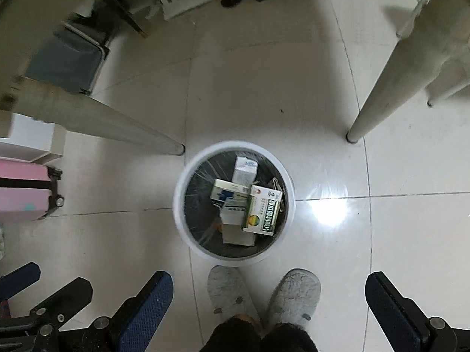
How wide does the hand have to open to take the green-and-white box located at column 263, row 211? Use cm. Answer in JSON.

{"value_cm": 6}

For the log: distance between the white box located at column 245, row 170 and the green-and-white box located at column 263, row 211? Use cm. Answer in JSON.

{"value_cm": 10}

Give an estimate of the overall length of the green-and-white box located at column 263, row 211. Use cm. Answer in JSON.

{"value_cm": 9}

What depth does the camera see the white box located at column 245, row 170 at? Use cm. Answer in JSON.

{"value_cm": 48}

